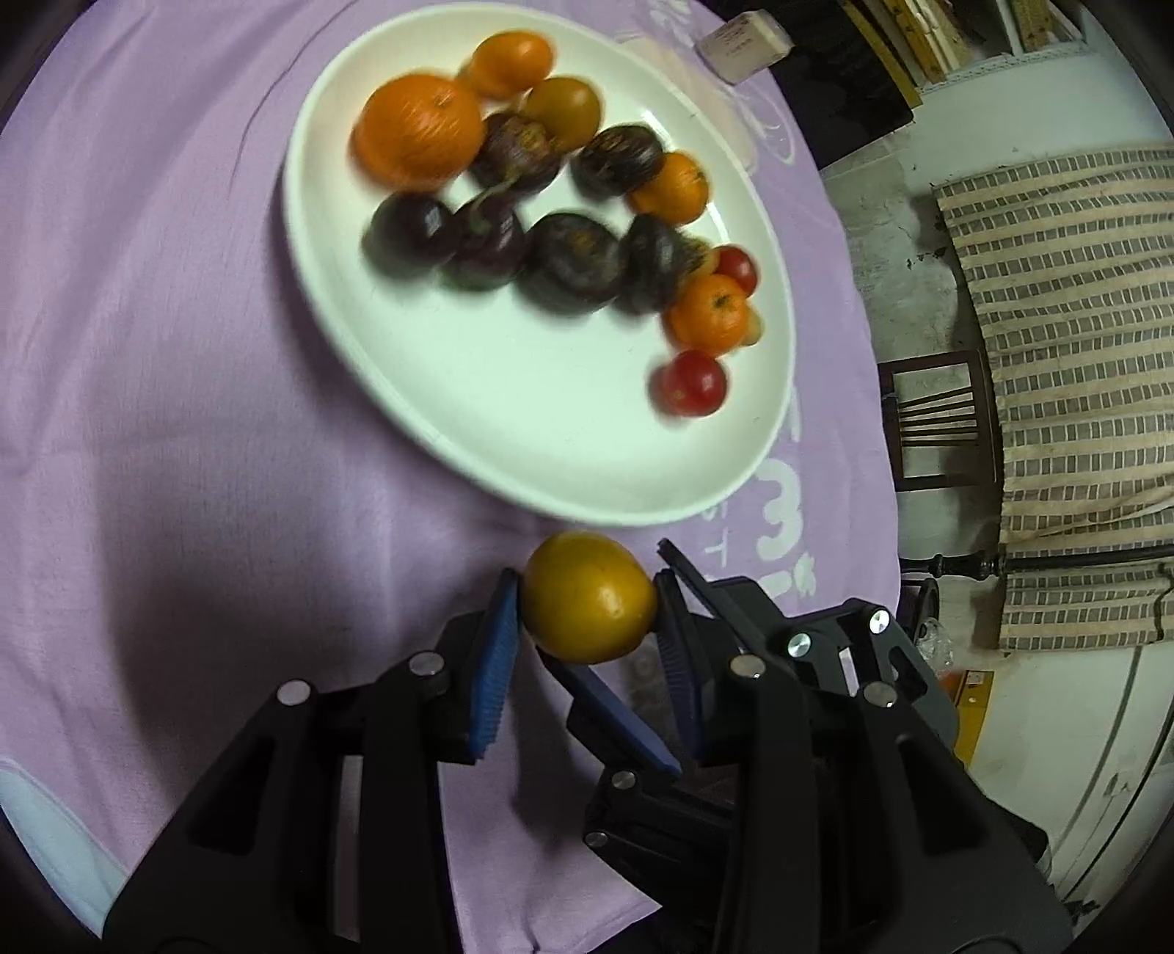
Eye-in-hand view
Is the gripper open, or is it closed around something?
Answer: Closed around an object.
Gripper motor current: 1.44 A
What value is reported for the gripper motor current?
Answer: 1.44 A.
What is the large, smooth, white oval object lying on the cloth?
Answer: It is a plate.
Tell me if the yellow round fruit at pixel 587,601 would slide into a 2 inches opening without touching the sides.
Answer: Yes
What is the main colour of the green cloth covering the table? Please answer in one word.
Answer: Purple.
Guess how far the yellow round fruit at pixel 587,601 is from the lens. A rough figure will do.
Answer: Around 4 inches
